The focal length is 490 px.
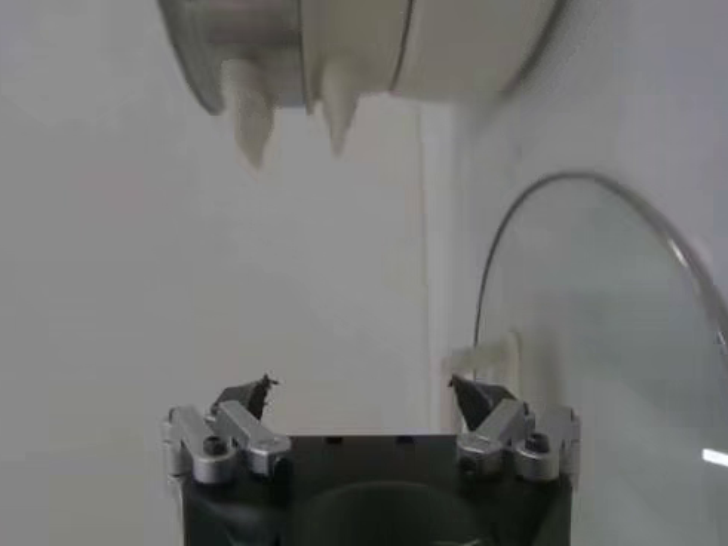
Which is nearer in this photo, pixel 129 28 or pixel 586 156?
pixel 586 156

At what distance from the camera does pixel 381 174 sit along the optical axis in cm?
66.2

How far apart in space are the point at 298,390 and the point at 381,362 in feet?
0.372

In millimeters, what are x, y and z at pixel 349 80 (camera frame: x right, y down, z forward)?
(-10, -119, 302)

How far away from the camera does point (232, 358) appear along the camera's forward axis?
59.4cm

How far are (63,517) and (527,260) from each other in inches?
24.08

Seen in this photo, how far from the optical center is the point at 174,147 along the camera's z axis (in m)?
0.617

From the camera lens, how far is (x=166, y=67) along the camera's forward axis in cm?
62.5

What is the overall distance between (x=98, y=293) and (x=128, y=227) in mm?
88

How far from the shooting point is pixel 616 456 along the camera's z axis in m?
0.248

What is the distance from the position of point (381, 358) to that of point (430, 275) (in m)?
0.125

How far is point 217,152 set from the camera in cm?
62.7

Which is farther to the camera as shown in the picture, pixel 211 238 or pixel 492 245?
pixel 211 238

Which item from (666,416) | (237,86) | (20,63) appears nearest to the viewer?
(666,416)

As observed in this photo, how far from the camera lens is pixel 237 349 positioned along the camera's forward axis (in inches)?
23.44

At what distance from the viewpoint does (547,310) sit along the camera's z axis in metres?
0.319

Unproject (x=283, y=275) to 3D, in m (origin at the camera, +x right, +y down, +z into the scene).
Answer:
(-0.102, 0.003, 0.613)

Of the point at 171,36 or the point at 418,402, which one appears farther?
the point at 418,402

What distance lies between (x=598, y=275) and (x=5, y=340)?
0.635 meters

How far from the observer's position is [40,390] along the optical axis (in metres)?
0.554

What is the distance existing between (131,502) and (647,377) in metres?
0.595

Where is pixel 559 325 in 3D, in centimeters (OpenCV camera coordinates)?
(11.9, 3.2, 30.4)

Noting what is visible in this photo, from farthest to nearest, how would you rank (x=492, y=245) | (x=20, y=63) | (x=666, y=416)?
(x=20, y=63) > (x=492, y=245) > (x=666, y=416)
